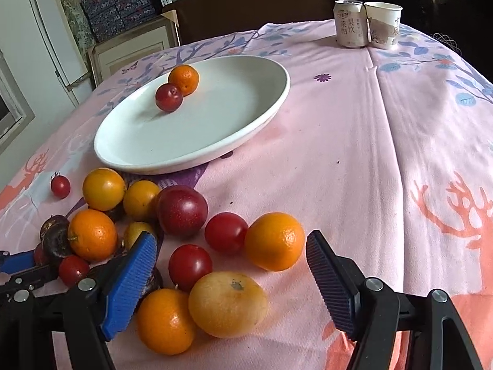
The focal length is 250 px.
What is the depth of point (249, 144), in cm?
24.8
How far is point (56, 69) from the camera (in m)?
1.123
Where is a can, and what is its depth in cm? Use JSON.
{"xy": [349, 23], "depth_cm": 35.5}
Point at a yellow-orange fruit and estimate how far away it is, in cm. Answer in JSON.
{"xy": [228, 303], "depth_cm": 10.9}
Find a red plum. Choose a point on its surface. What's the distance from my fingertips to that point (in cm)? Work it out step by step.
Where the fingertips would meet: pixel (234, 238), depth ≈ 12.9 cm
Red plum: pixel (169, 97), depth ≈ 31.3 cm
Forward = object depth - fingertip depth = 31.3 - 12.9 = 18.4 cm
Right of the fingertips ≈ -8.5 cm
Down from the fingertips ≈ -13.2 cm
Total distance = √(forward² + right² + down²) = √(18.4² + (-8.5)² + (-13.2)²) = 24.2 cm
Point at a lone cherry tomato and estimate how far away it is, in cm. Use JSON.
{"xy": [60, 186], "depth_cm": 26.5}
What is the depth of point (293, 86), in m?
0.319
